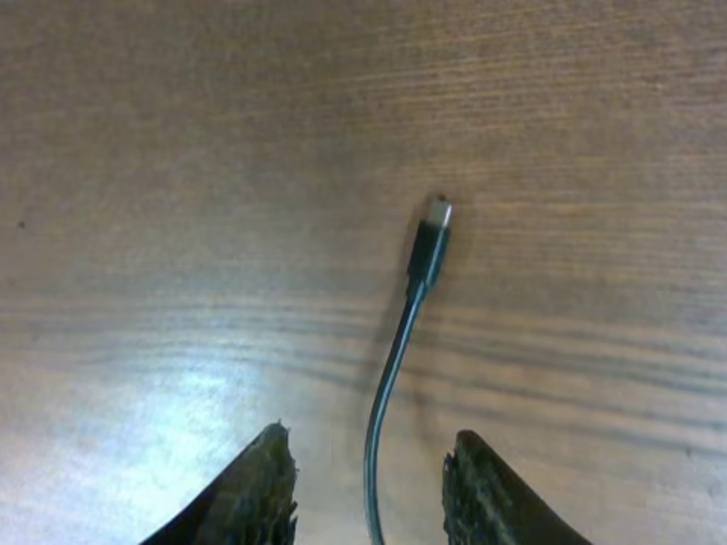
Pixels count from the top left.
Please identify which of the point at (x=43, y=371) and the point at (x=400, y=283) is nearest the camera.
the point at (x=400, y=283)

Please identify which of the point at (x=282, y=394) and the point at (x=277, y=471) is nearest the camera.
the point at (x=277, y=471)

Please identify which of the point at (x=497, y=298) and the point at (x=403, y=489) is nearest the camera.
the point at (x=497, y=298)

How far away does the point at (x=329, y=100) sit from the point where this was shot? Round it.
17 centimeters

If you measured straight from the point at (x=329, y=100) to the point at (x=403, y=489) with a ruler, what would you get? Round it.
15 centimeters

